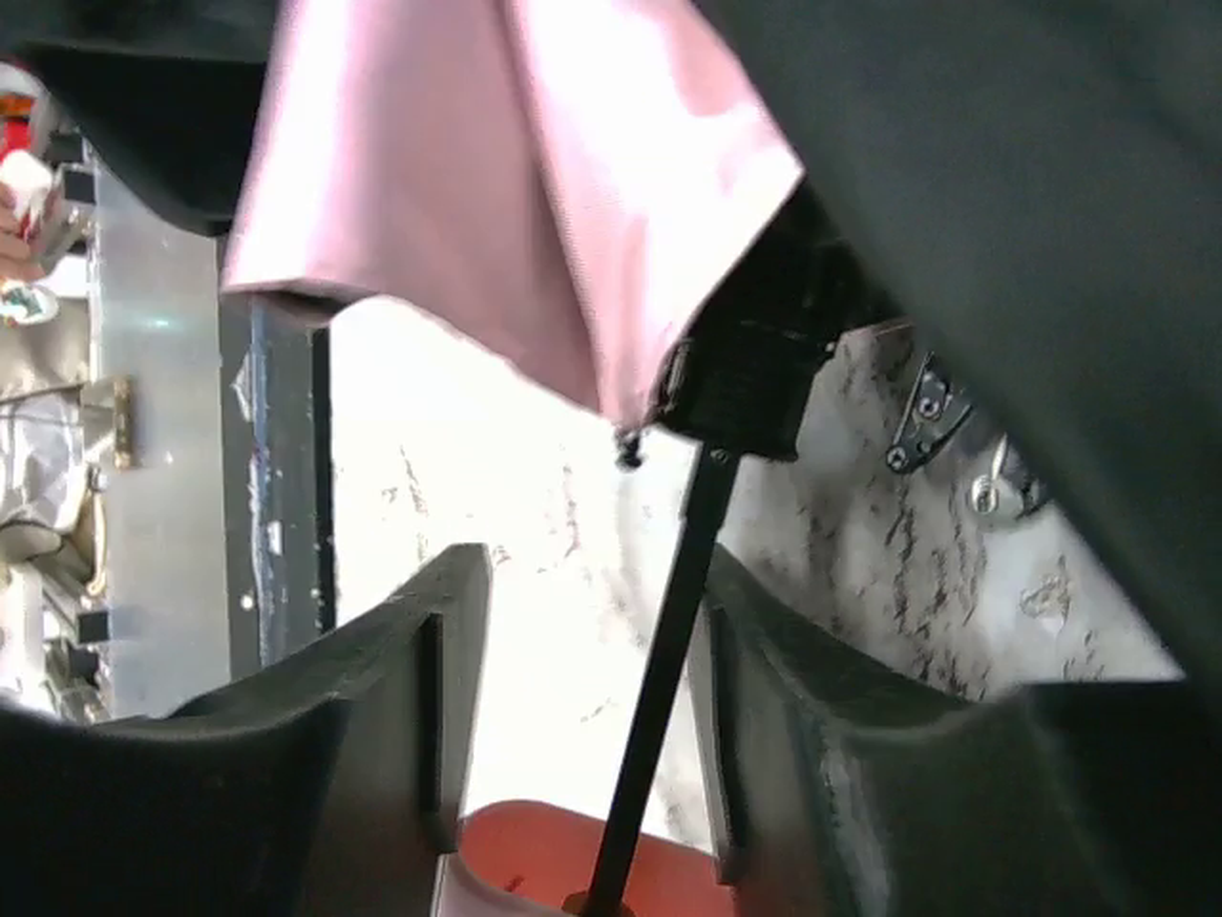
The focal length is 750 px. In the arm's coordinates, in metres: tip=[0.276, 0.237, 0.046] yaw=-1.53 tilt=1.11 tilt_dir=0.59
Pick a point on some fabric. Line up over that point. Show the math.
Fabric: at (548, 172)
Going straight down, the gripper lands at: (696, 546)
Gap right in the image ~ 0.043 m (as if seen from straight overhead; perspective puts the point's pixel left of the landing spot)
Gap up in the image ~ 0.053 m
Image right, in the arm's axes = (cos(yaw), sin(yaw)) = (cos(-1.53), sin(-1.53)) = (0.041, -0.999)
Image up, in the arm's axes = (-sin(yaw), cos(yaw)) = (0.999, 0.041)
Move = gap right * image right + gap up * image up = 0.043 * (0.041, -0.999) + 0.053 * (0.999, 0.041) = (0.055, -0.041) m
Goal = tip + move = (0.276, 0.237) + (0.055, -0.041) = (0.331, 0.196) m
Distance to move = sqrt(0.055**2 + (-0.041)**2) = 0.069 m
Lined up before the move (within 0.02 m)? 0.069 >= 0.02, so no
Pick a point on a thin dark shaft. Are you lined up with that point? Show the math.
Thin dark shaft: at (711, 488)
Going straight down, the gripper lands at: (696, 546)
Gap right in the image ~ 0.044 m
Gap up in the image ~ 0.016 m
Image right, in the arm's axes = (cos(yaw), sin(yaw)) = (cos(-1.53), sin(-1.53)) = (0.041, -0.999)
Image up, in the arm's axes = (-sin(yaw), cos(yaw)) = (0.999, 0.041)
Move = gap right * image right + gap up * image up = 0.044 * (0.041, -0.999) + 0.016 * (0.999, 0.041) = (0.018, -0.043) m
Goal = tip + move = (0.276, 0.237) + (0.018, -0.043) = (0.294, 0.194) m
Distance to move = sqrt(0.018**2 + (-0.043)**2) = 0.047 m
Lined up (within 0.02 m)? 0.047 >= 0.02, so no
